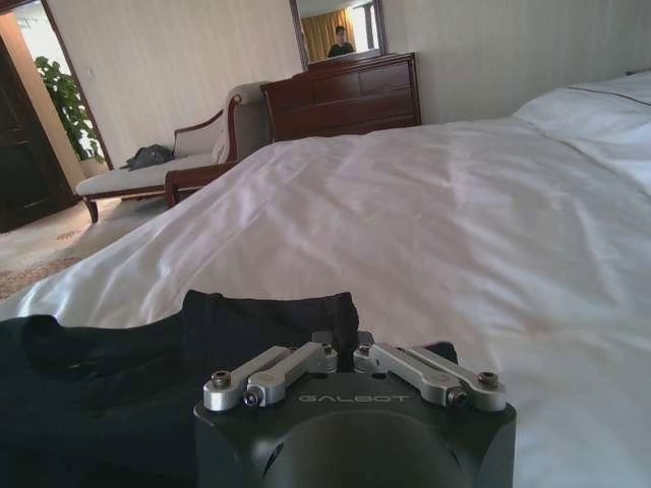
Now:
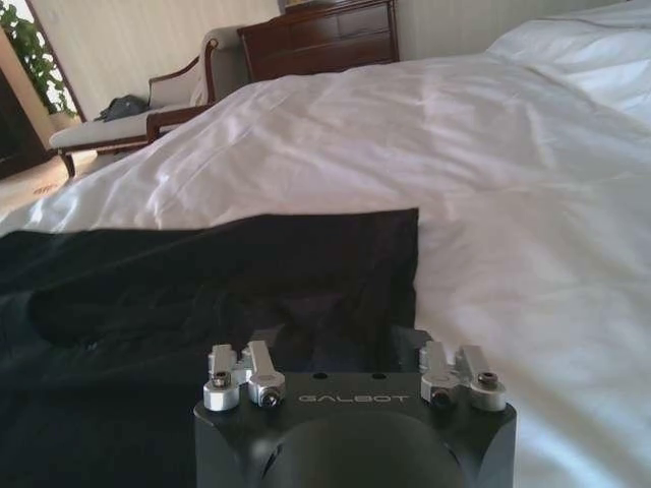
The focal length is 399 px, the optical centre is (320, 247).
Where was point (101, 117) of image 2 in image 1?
[127, 165]
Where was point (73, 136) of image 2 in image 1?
[99, 184]
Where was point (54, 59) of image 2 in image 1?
[87, 110]
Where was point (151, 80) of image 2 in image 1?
[176, 131]
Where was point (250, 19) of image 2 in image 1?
[274, 76]
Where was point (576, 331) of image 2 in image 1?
out of view
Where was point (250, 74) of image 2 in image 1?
[272, 127]
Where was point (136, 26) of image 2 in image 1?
[166, 82]
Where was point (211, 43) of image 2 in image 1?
[234, 99]
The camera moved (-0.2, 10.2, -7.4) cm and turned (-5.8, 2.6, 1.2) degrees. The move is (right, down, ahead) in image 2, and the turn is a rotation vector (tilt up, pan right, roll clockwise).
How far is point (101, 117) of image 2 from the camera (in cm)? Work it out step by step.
Same point in image 1: (127, 165)
Lens distortion: small
Without the rotation = (127, 165) rotated by (5.8, -2.6, -1.2) degrees = (96, 124)
Shift in y = 124 − 117 = 7 px, too small to triangulate
Depth ≈ 374.2 cm
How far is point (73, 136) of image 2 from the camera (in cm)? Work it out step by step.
Same point in image 1: (99, 184)
Lens distortion: small
Without the rotation = (99, 184) rotated by (5.8, -2.6, -1.2) degrees = (68, 145)
Shift in y = 145 − 136 = 9 px, too small to triangulate
Depth ≈ 341.7 cm
